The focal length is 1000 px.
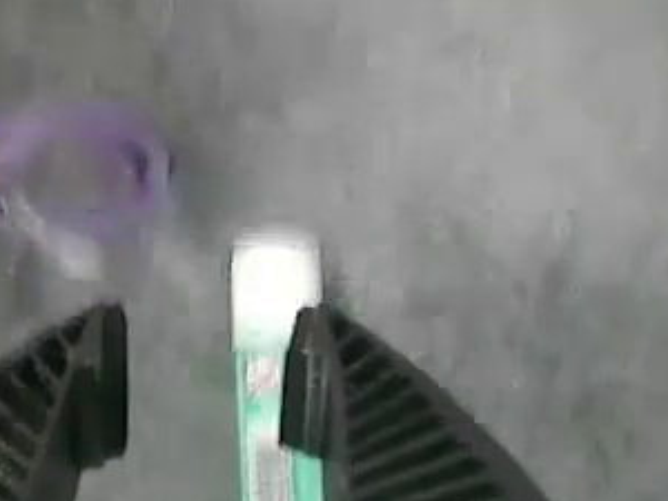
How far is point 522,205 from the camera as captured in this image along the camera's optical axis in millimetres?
242

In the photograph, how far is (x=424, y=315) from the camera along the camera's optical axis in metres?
0.24

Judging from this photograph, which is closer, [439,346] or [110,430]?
[110,430]

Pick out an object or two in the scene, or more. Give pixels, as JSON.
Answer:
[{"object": "white-and-green stick", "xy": [272, 448]}]

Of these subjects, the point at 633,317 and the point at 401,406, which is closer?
the point at 401,406

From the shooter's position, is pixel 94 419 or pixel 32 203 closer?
pixel 94 419

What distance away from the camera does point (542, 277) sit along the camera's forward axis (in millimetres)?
239

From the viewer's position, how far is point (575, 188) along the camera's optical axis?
24.4 cm

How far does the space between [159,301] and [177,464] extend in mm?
36

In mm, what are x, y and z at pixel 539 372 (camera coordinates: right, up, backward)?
(45, -27, -235)

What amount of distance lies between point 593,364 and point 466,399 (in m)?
0.03

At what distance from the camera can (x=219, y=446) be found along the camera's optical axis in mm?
227

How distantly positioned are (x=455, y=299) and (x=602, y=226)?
3.8 centimetres

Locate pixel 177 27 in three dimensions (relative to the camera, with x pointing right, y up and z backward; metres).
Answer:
(-0.039, 0.056, -0.247)

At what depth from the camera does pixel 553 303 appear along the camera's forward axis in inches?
9.37

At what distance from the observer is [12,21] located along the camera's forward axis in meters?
0.24

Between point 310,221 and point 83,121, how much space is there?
61 millimetres

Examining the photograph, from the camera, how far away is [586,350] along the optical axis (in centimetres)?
23.7
